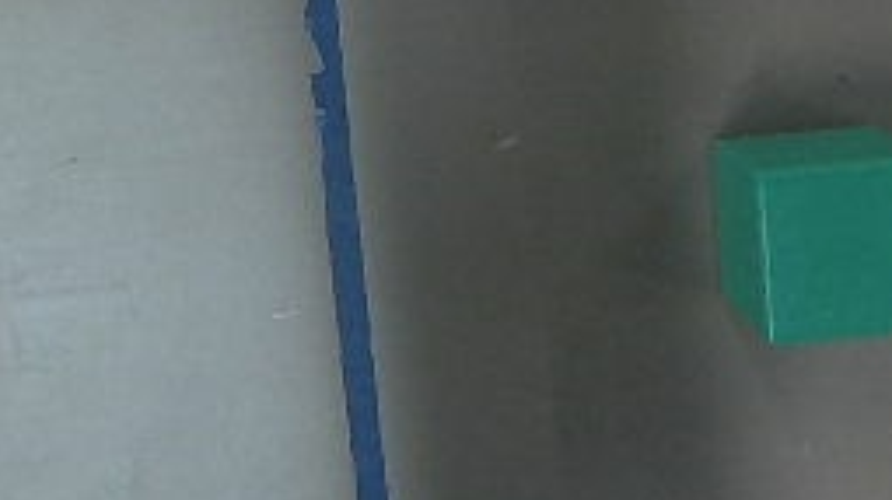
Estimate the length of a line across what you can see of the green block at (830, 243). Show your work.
Physical size: about 5.9 cm
Opposite edges: (821, 130), (838, 336)
Size in pixels = sqrt((838 - 821)^2 + (336 - 130)^2) = 207 px
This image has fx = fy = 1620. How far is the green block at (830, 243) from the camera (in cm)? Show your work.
Depth = focal length * physical size / size in pixels = 1620 * 5.9 / 207 = 46.2 cm
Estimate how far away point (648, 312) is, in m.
0.494
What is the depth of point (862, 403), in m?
0.497
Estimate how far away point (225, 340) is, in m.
0.496
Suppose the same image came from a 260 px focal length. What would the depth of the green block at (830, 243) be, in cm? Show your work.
Depth = focal length * physical size / size in pixels = 260 * 5.9 / 207 = 7.4 cm
